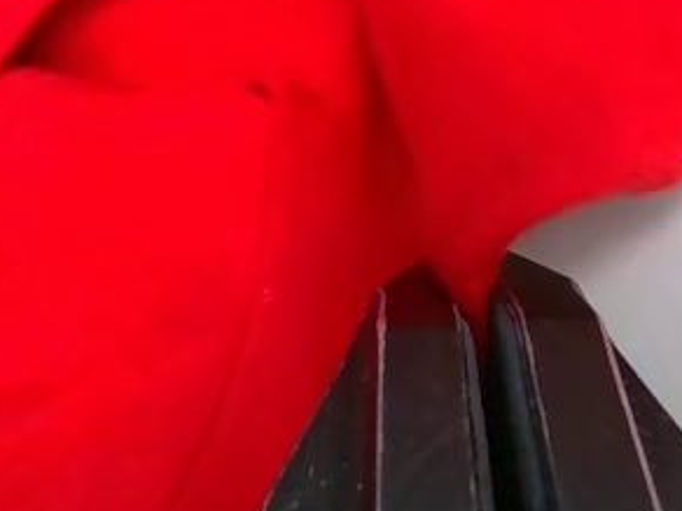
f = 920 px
Question: What's the depth of the point at <631, 488> in this frame? A rough figure will do. Say it as you would aloud.
Answer: sixty-two millimetres

Question: Is it the case that the point at <533, 407> lies farther from the camera than the point at <304, 31>?
Answer: no

Question: Work out whether the point at <80, 138> or the point at <344, 418> is the more distant one.
Answer: the point at <80, 138>

Question: How much distance separates the camera from the point at <631, 393>? A rough figure will do. Say it as you would aloud.
Answer: sixty-eight millimetres

